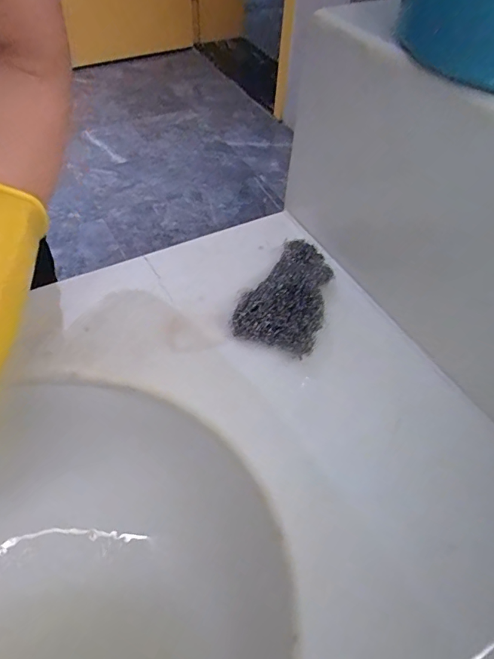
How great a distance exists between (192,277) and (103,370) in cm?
12.9

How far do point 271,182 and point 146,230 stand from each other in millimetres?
454

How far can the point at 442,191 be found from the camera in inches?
13.75

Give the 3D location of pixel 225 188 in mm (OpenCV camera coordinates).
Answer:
(-71, -470, 1445)

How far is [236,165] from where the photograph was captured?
4.875 feet

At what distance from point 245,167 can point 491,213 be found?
125.9 centimetres

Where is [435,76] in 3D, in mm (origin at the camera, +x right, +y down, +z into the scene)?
(118, -159, 274)

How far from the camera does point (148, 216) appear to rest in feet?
4.357

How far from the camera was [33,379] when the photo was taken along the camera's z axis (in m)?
0.372

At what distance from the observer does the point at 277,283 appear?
1.271 feet

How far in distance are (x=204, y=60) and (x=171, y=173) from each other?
0.717 meters

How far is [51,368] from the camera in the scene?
1.214 ft

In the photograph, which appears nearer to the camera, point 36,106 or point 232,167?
point 36,106

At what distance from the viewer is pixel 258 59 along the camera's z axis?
1715mm

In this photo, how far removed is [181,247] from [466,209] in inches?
10.76

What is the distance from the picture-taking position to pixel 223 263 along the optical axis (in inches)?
17.81

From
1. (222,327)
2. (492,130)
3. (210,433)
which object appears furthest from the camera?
(222,327)

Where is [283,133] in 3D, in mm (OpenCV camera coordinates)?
(127, -685, 1520)

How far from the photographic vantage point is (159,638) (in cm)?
36.5

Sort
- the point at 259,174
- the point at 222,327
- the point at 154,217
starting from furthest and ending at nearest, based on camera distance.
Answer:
the point at 259,174, the point at 154,217, the point at 222,327

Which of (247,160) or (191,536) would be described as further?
(247,160)

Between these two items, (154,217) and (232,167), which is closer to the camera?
(154,217)

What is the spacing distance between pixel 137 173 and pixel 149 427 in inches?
49.91
